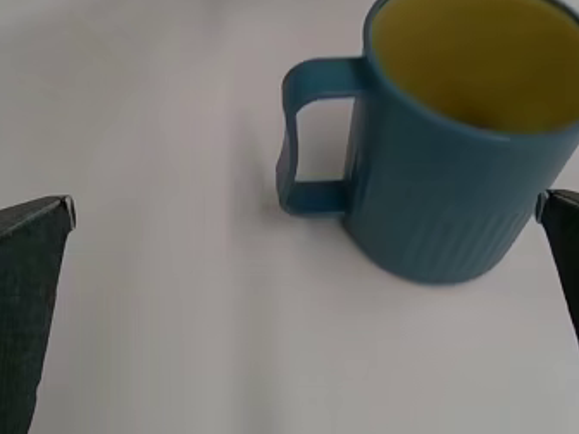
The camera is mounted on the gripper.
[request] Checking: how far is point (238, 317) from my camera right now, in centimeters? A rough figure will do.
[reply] 26 cm.
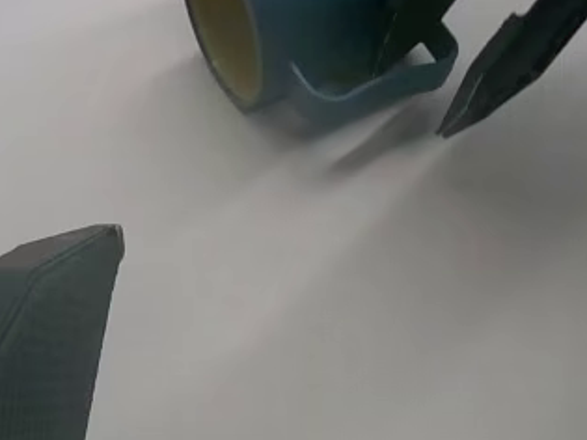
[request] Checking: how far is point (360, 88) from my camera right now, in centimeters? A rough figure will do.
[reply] 29 cm.
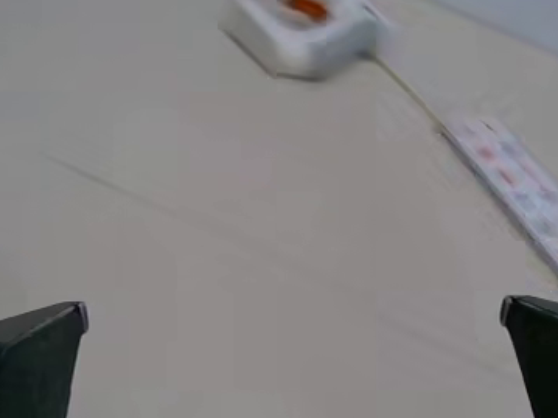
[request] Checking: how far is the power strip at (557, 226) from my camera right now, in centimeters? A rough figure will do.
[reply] 45 cm.
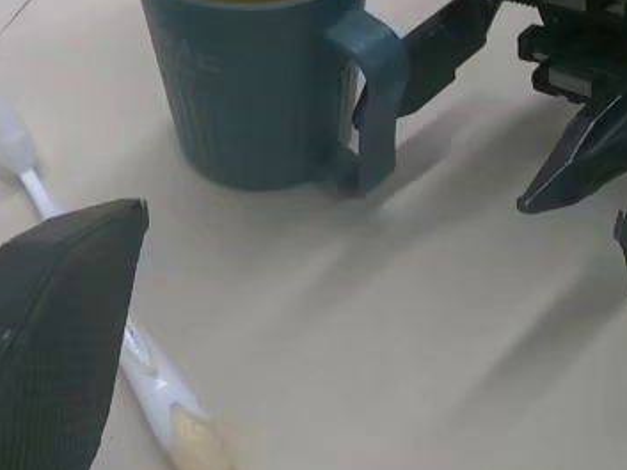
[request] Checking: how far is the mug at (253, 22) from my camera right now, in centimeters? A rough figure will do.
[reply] 21 cm.
